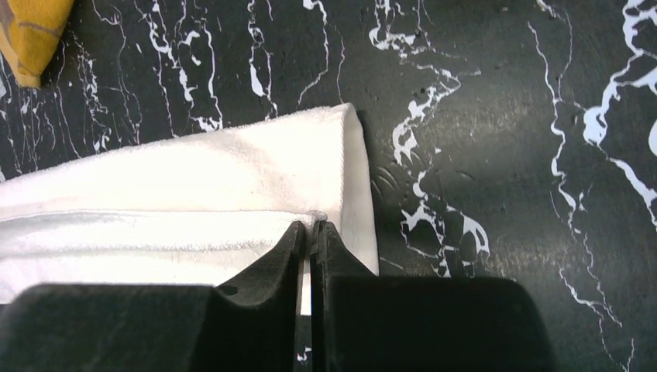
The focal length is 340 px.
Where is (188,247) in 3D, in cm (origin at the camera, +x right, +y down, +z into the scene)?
(-12.3, 5.1, 29.4)

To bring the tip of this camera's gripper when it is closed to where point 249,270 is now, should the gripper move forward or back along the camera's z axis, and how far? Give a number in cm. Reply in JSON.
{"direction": "back", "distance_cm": 6.1}

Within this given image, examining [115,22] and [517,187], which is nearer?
[517,187]

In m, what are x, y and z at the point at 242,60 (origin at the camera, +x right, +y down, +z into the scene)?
(-0.069, -0.103, 0.267)

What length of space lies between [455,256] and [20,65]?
1.466 feet

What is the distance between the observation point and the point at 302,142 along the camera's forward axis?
247 mm

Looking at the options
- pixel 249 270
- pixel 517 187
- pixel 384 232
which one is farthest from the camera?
pixel 384 232

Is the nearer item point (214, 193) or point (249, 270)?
point (249, 270)

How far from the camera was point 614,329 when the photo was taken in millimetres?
189

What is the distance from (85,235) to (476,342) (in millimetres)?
405

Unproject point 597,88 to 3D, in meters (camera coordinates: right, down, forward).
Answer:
(0.150, -0.056, 0.185)

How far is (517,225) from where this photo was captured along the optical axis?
204 mm

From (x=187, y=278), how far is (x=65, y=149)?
203 millimetres

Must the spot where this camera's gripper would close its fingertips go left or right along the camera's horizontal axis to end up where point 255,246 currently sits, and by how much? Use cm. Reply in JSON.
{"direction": "left", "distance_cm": 5.0}

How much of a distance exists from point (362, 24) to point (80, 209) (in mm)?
325

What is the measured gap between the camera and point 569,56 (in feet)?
0.619

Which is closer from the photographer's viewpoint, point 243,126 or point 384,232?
point 384,232

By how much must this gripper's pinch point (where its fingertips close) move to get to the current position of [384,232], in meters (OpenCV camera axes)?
(0.047, 0.013, 0.085)

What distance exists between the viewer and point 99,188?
1.095 feet

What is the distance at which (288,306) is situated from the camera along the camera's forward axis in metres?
0.084

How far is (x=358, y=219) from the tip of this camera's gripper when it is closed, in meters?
0.086

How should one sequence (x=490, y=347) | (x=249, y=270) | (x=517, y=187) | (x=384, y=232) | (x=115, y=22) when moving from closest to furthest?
(x=490, y=347)
(x=249, y=270)
(x=517, y=187)
(x=384, y=232)
(x=115, y=22)

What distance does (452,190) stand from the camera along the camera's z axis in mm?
216

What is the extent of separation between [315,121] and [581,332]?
212mm

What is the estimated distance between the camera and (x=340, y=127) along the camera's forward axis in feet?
0.748

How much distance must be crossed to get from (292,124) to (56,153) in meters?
0.289

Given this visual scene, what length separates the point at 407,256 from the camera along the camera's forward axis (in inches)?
9.03
